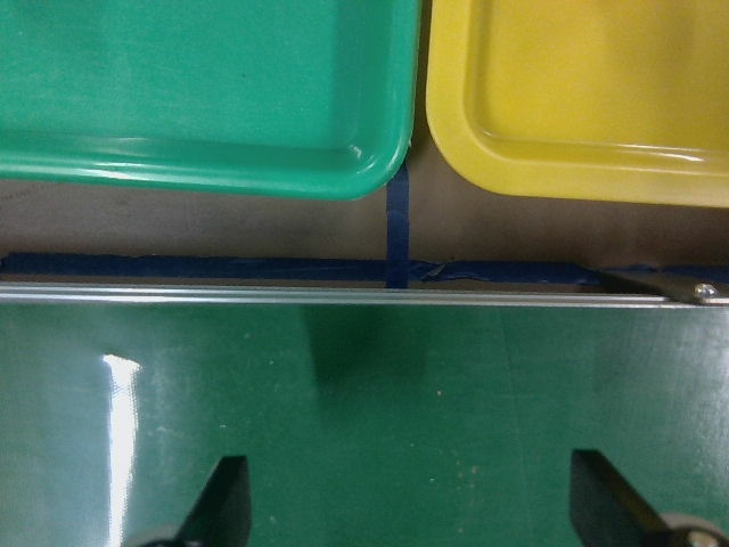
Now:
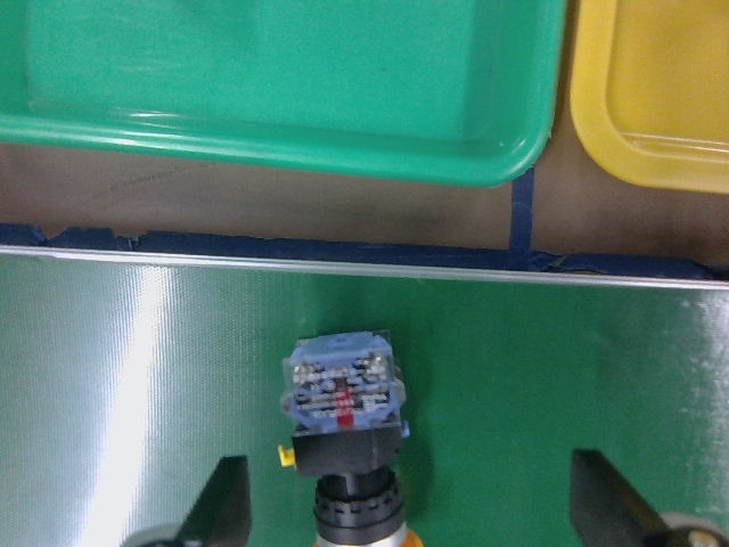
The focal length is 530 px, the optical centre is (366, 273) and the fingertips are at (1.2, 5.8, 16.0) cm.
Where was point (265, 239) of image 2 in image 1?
[132, 257]
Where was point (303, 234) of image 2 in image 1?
[171, 250]
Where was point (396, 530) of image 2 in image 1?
out of view
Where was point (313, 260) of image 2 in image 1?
[184, 277]
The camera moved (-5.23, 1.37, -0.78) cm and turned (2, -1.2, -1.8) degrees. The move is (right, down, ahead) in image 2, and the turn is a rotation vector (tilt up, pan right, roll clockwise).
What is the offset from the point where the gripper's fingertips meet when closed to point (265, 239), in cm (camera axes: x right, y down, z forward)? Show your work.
Same point in image 1: (132, 257)
Lens distortion: small
Corrected for the turn = (132, 257) rotated by (-2, 1.2, 1.8) degrees = (146, 268)
Shift in x = 146 − 265 = -119 px
Pixels from centre = 146 − 366 = -220 px
Depth = (focal length × move right − pixels from centre × move ahead) ÷ shift = (530 × (-5.23) − (-220) × (-0.78)) ÷ (-119) = (-2771.9 − 171.6) ÷ (-119) = -2943.5 ÷ (-119) = 24.7 cm
Right of the camera = (x − centre x) × depth ÷ focal length = (265 − 366) × 24.7 ÷ 530 = -4.7 cm
Down from the camera = (y − centre y) × depth ÷ focal length = (239 − 273) × 24.7 ÷ 530 = -1.6 cm
Offset = (right, down, depth) − fingertips = (-4.7, -1.6, 24.7) − (1.2, 5.8, 16.0) = (-5.9, -7.4, 8.7) cm
Between the fingers? no
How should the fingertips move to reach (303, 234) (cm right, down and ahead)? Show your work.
Same point in image 1: (171, 250)
Lens distortion: small
Corrected for the turn = (171, 250) rotated by (-2, 1.2, 1.8) degrees = (184, 263)
Shift in x = 184 − 303 = -119 px
Pixels from centre = 184 − 366 = -182 px
Depth = (focal length × move right − pixels from centre × move ahead) ÷ shift = (530 × (-5.23) − (-182) × (-0.78)) ÷ (-119) = (-2771.9 − 141.96) ÷ (-119) = -2913.86 ÷ (-119) = 24.5 cm
Right of the camera = (x − centre x) × depth ÷ focal length = (303 − 366) × 24.5 ÷ 530 = -2.9 cm
Down from the camera = (y − centre y) × depth ÷ focal length = (234 − 273) × 24.5 ÷ 530 = -1.8 cm
Offset = (right, down, depth) − fingertips = (-2.9, -1.8, 24.5) − (1.2, 5.8, 16.0) = (-4.1, -7.6, 8.5) cm
Between the fingers? no
